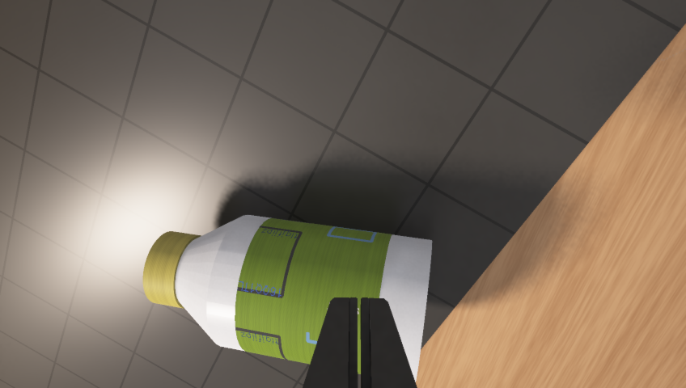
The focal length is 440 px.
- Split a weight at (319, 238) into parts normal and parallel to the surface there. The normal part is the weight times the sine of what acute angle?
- 8°.
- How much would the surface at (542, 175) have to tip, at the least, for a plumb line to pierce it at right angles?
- 0°.
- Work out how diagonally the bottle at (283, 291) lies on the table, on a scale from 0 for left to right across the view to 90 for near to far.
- 3°.
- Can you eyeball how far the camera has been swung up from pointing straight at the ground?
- 25°.
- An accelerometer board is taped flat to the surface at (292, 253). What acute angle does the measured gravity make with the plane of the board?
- 29°.
